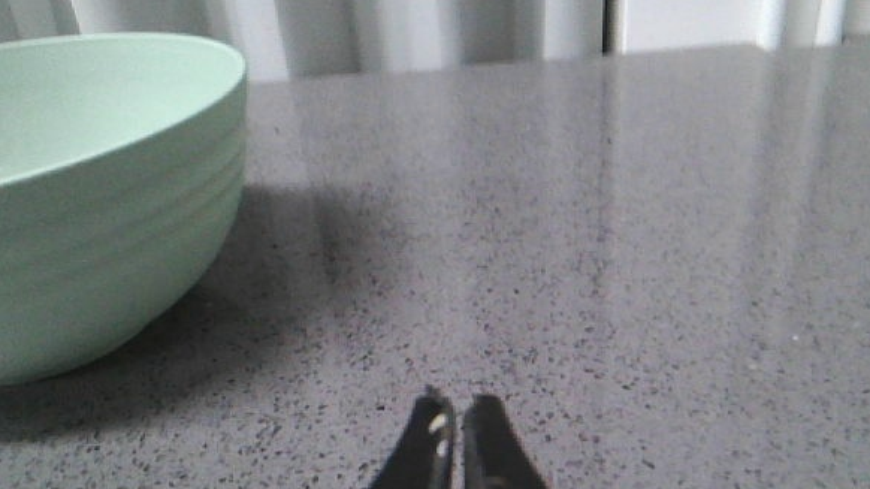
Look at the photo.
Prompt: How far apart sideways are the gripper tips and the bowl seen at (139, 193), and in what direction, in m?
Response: Left: 0.097 metres.

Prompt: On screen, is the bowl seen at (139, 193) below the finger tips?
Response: No.

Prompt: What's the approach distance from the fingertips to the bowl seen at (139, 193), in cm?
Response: About 12.0 centimetres.

